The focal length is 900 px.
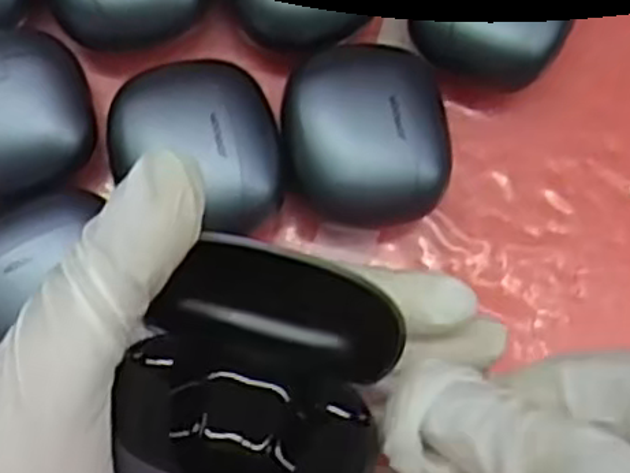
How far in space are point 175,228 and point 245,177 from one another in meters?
0.086

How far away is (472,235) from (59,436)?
6.53 inches

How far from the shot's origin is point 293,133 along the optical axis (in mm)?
273

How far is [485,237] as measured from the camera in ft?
0.966

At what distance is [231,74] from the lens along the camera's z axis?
0.272 m

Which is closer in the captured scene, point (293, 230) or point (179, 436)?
point (179, 436)

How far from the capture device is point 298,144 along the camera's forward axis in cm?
27.1

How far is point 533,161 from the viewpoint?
30.1cm

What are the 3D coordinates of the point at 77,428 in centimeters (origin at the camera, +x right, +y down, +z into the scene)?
(-4.4, 3.6, 16.8)

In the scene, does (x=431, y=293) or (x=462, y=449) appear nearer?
(x=462, y=449)

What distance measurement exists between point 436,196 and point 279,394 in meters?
0.106

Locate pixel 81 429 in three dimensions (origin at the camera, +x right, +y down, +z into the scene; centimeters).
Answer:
(-4.4, 3.6, 16.8)

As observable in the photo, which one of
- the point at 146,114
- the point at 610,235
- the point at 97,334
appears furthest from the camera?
the point at 610,235

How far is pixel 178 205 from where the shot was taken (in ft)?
0.582

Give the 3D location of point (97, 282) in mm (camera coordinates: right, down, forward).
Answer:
(-42, 9, 173)

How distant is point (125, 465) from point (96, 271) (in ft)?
0.130

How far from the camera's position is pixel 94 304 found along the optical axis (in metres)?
0.172

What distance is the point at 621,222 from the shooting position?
0.983 feet

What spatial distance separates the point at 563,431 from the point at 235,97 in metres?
0.146

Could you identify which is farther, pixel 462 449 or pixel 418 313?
pixel 418 313

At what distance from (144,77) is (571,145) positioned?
0.142m

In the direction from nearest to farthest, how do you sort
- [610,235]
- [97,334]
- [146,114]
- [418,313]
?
[97,334]
[418,313]
[146,114]
[610,235]

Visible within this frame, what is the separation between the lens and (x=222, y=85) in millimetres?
268
